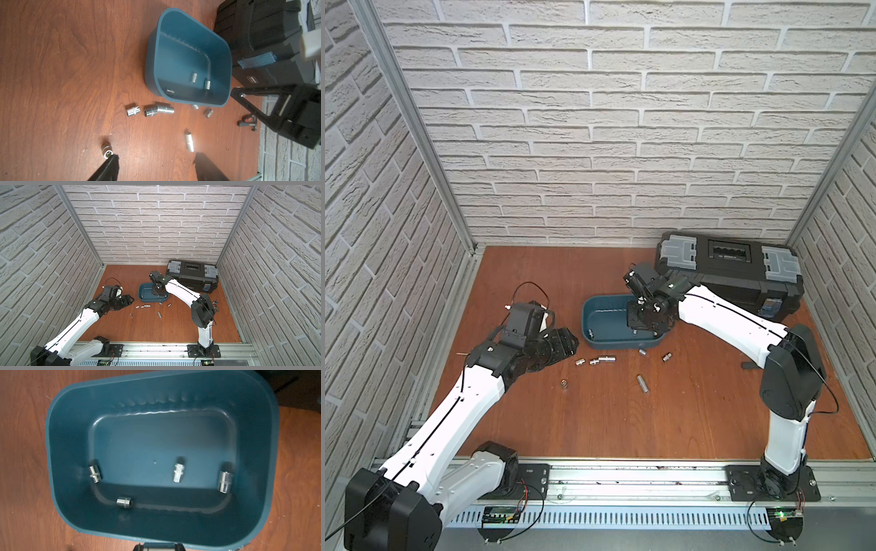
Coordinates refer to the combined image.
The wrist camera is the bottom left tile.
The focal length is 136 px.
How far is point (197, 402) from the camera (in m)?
0.171
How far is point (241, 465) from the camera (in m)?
0.169
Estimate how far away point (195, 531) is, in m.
0.163
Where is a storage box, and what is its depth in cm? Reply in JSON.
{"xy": [56, 440], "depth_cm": 17.8}
